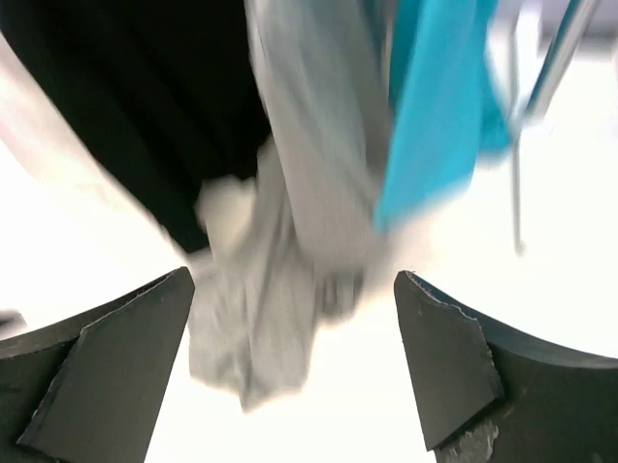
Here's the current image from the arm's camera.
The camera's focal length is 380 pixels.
Operator: What's the range from the camera to pixel 462,423, in mm? Format: JSON
Robot: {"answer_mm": 85}
Operator: Let me know the depth of pixel 361,335. Measure in mm. Format: JSON
Robot: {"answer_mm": 438}
Operator: Of pixel 132,108 and pixel 93,36, which lies nearer to the camera? Format: JSON
Robot: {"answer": "pixel 93,36"}
Operator: How far are pixel 369,266 and pixel 413,102 from each other, in mm? Format: JSON
Robot: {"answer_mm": 292}
Operator: Which has the larger depth value, pixel 413,102 or pixel 477,440? Format: JSON
Robot: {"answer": "pixel 413,102"}
Operator: the depth at pixel 369,266, in mm? Format: JSON
Robot: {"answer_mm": 465}
Operator: Determine the distance from pixel 477,440 to pixel 361,335. Measure in mm. Format: JSON
Robot: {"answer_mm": 369}
